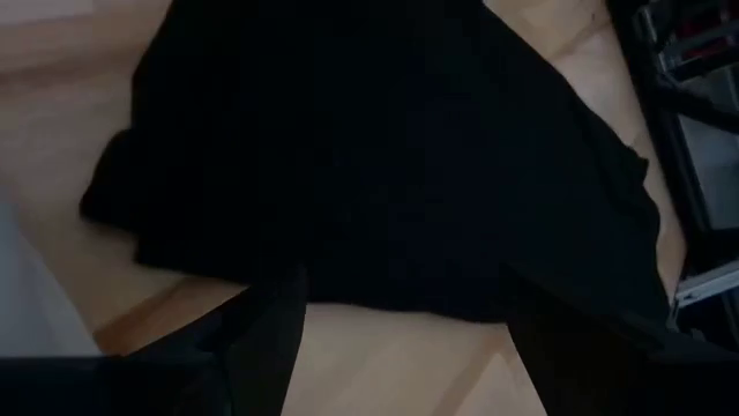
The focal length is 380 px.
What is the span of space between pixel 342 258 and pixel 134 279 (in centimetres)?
7.9

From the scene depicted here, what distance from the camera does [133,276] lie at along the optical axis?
12.4 centimetres

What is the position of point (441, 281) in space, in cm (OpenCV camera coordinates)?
(3.8, 3.8, 20.6)

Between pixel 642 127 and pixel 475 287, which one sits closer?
pixel 475 287

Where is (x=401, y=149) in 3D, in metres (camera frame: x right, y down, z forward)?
(0.015, -0.033, 0.200)

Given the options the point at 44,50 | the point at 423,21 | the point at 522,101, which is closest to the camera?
the point at 44,50

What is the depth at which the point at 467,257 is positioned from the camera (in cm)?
22.0

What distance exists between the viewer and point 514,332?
0.10 meters

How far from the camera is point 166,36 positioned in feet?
0.45

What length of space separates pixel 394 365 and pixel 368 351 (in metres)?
0.02

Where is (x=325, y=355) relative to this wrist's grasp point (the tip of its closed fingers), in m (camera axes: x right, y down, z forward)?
(-0.031, 0.044, 0.054)

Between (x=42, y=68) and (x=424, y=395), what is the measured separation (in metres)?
0.21

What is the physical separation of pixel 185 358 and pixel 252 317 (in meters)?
0.02

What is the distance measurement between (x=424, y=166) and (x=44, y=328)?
17.0cm

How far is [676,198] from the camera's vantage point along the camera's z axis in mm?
518

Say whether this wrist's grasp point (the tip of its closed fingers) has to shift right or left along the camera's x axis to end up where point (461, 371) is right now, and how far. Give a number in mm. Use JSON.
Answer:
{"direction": "right", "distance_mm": 41}

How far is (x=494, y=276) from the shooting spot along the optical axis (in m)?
0.23

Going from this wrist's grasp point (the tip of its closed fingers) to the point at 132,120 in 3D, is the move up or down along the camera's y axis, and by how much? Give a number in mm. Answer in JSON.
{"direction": "up", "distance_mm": 50}

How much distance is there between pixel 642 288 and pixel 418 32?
33.3cm

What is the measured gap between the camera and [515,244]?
0.822ft

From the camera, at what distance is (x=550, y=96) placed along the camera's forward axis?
12.48 inches

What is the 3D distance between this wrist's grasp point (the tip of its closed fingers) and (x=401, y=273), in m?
0.08

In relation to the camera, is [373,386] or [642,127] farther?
[642,127]

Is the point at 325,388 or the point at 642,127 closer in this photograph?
the point at 325,388

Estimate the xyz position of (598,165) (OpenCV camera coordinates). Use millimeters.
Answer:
(213, -43, 349)

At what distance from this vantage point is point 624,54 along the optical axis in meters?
0.47

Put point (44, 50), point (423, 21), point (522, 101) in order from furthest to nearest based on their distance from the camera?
point (522, 101)
point (423, 21)
point (44, 50)
